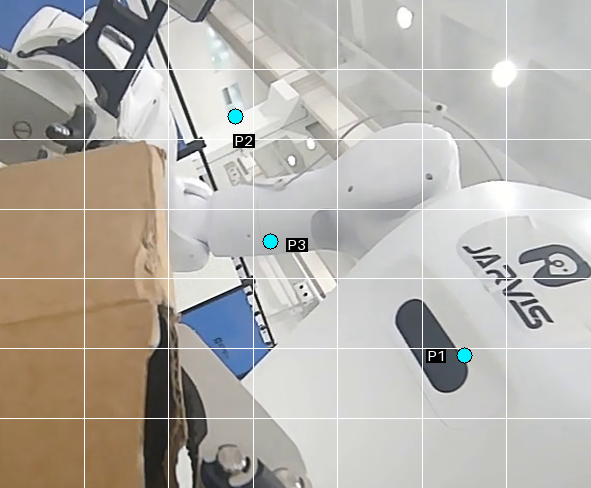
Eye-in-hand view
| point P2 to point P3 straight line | 631 cm. |
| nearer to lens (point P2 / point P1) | Point P1. |
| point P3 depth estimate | 52 cm. |
